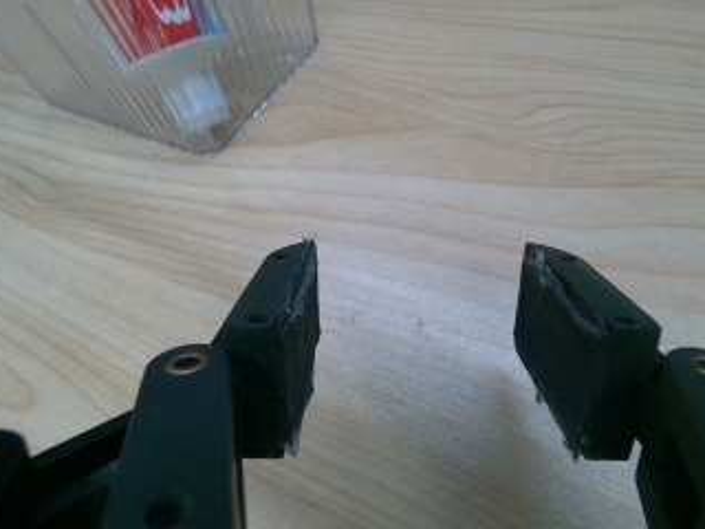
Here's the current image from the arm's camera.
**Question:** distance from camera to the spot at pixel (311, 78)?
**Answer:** Around 20cm.

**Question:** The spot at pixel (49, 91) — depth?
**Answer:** Around 20cm.

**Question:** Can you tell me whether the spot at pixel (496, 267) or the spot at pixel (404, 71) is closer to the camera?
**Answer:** The spot at pixel (496, 267).

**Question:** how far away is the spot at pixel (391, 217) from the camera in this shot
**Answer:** Around 15cm.

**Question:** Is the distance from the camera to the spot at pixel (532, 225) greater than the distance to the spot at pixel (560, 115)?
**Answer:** No.

